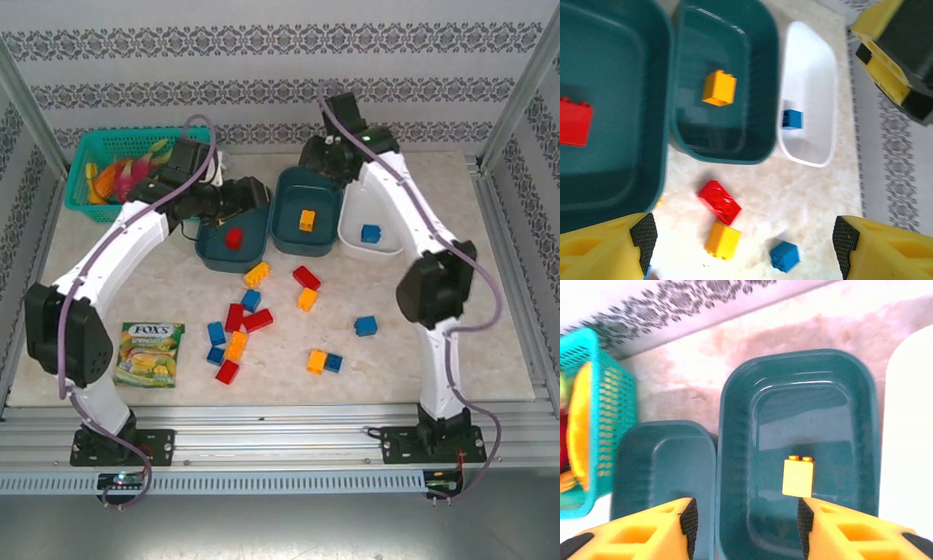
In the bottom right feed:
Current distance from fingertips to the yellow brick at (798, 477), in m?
0.177 meters
